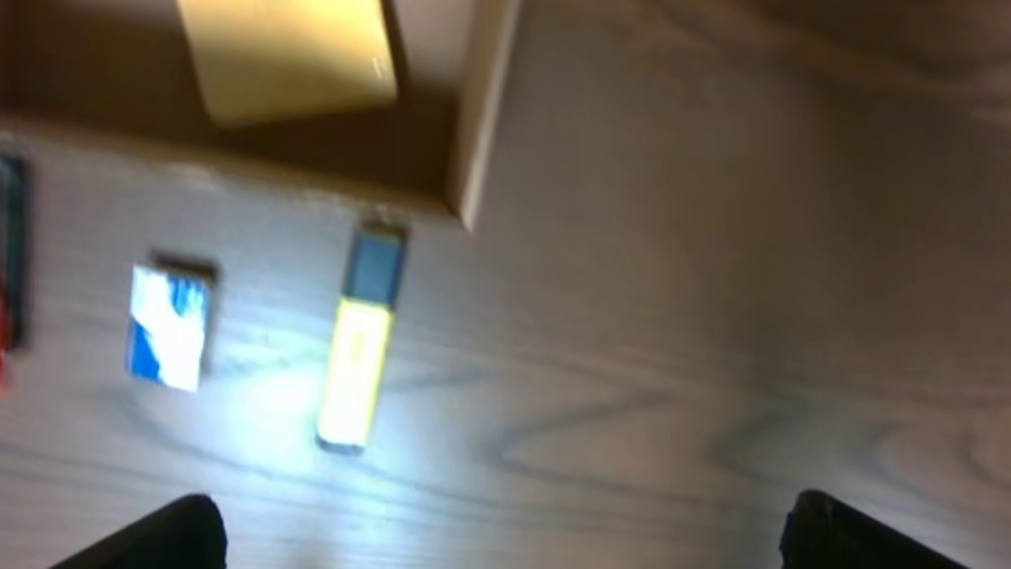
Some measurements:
the small blue-and-white box @ <170, 297> span across ... 3.3cm
estimated depth of the small blue-and-white box @ <170, 297> ... 26.5cm
the small blue-and-white box @ <170, 297> overall length ... 5.4cm
